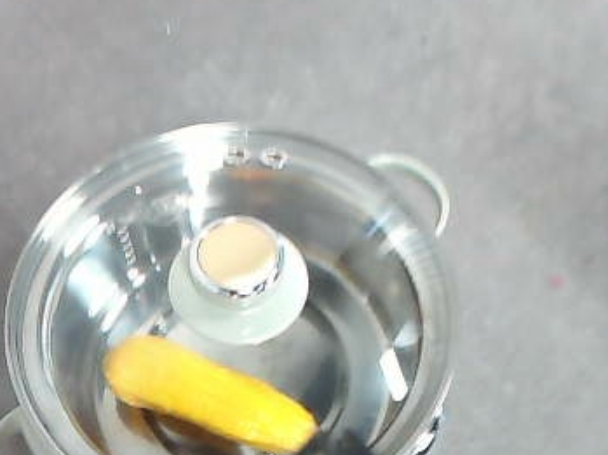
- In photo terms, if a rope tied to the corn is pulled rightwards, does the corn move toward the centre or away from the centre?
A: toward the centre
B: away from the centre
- A
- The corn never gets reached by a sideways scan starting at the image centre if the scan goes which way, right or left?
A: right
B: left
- A
